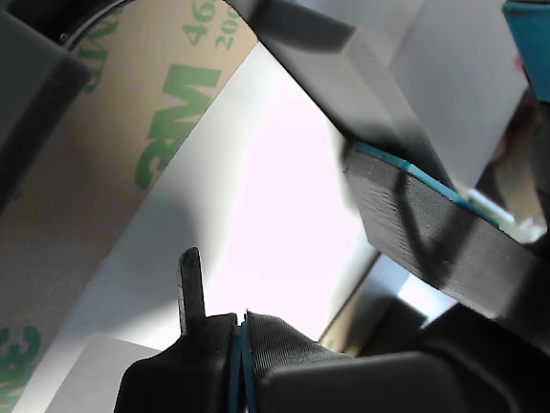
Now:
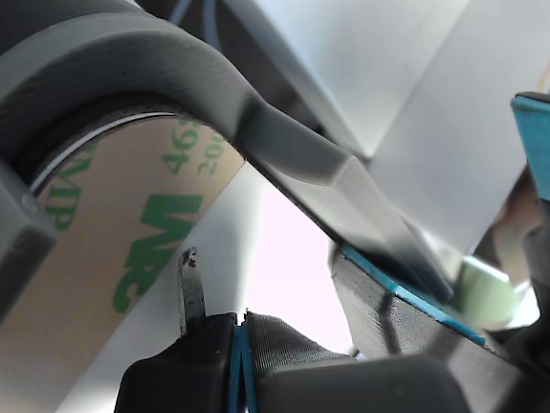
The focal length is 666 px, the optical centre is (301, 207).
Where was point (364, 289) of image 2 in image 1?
[378, 174]
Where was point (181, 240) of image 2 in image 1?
[200, 115]
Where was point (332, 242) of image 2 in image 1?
[341, 138]
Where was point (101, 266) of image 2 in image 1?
[125, 136]
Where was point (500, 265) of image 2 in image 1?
[504, 204]
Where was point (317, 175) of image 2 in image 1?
[326, 47]
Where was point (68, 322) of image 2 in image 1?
[91, 195]
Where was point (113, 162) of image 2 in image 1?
[138, 28]
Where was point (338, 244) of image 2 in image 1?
[347, 140]
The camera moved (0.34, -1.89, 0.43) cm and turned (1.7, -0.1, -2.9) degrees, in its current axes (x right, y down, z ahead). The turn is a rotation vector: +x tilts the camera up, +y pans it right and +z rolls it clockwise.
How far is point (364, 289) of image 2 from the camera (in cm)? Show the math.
Same point in image 1: (378, 174)
Lens distortion: small
With the camera's turn undone = (378, 174) rotated by (-1.7, 0.1, 2.9) degrees = (380, 198)
Parallax in y = 198 − 289 = -91 px
Pixels from centre = 198 − 207 = -9 px
Depth = (focal length × move down − pixels from centre × move ahead) / parallax = (666 × (-1.89) − (-9) × 0.43) / (-91) = (-1258.74 − (-3.87)) / (-91) = -1254.87 / (-91) = 13.8 cm
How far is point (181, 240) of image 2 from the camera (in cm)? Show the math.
Same point in image 1: (200, 115)
Lens distortion: small
With the camera's turn undone = (200, 115) rotated by (-1.7, 0.1, 2.9) degrees = (206, 130)
Parallax in y = 130 − 240 = -110 px
Pixels from centre = 130 − 207 = -77 px
Depth = (focal length × move down − pixels from centre × move ahead) / parallax = (666 × (-1.89) − (-77) × 0.43) / (-110) = (-1258.74 − (-33.11)) / (-110) = -1225.63 / (-110) = 11.1 cm
